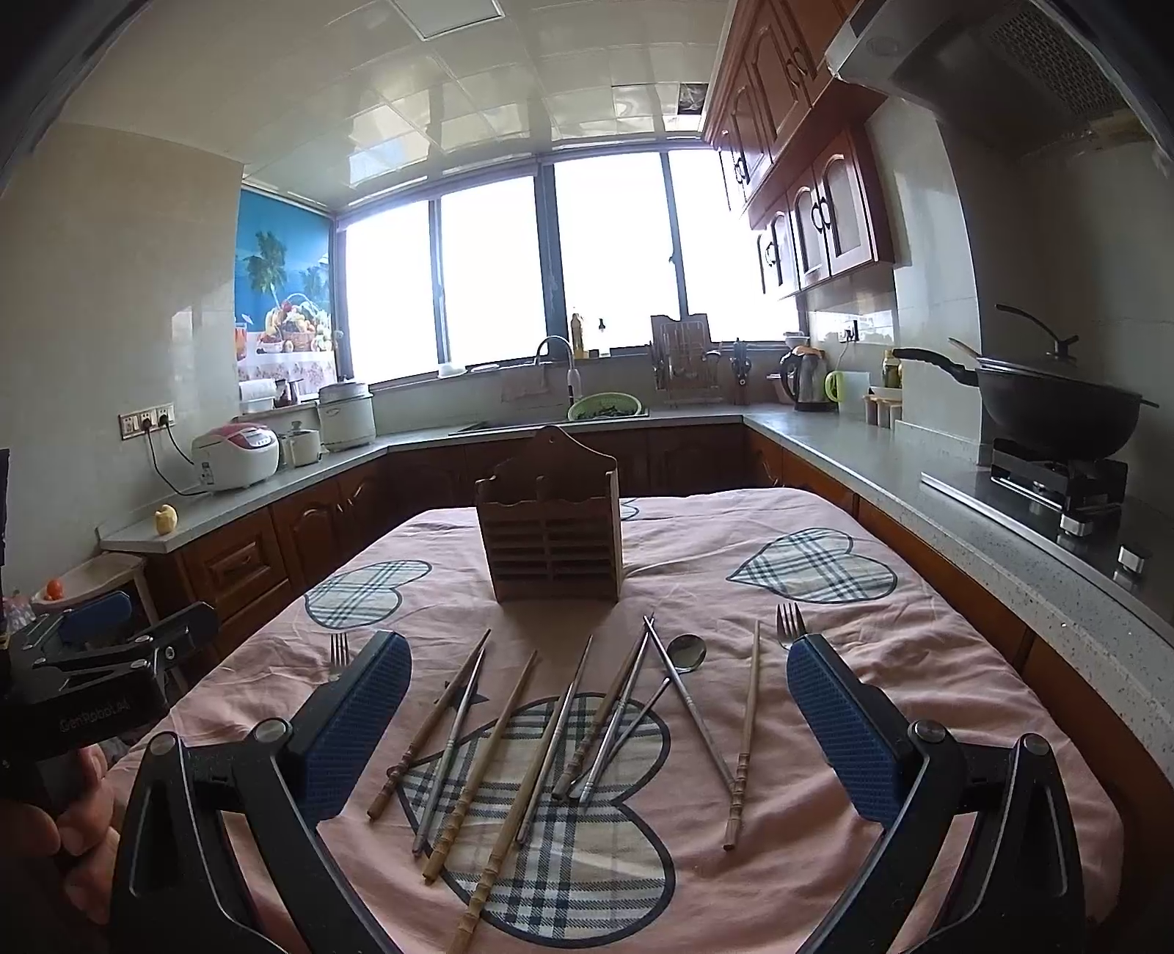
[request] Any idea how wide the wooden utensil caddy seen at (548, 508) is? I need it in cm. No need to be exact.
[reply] 15
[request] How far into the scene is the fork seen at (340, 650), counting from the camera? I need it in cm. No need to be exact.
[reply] 40
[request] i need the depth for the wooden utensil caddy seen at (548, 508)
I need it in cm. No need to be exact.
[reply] 47
